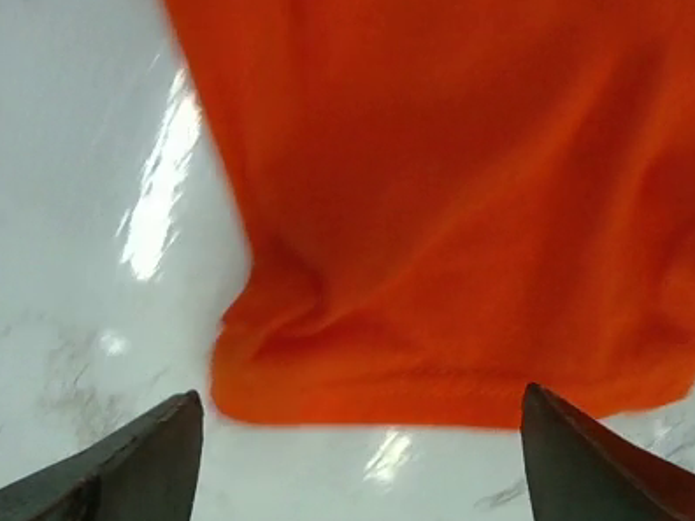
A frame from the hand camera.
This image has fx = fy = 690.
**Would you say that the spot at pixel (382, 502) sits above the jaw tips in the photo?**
No.

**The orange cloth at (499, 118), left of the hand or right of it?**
Right, that's it.

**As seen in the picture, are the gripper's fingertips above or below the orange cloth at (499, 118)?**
The gripper's fingertips appear below the orange cloth at (499, 118) in the picture.

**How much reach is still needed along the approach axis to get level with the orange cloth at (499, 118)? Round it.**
Looks like 7 cm.

